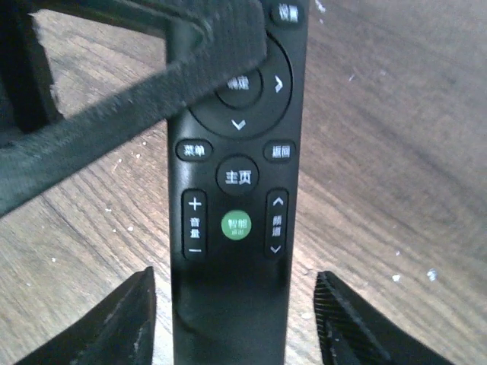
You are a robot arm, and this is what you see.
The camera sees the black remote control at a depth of 82 mm.
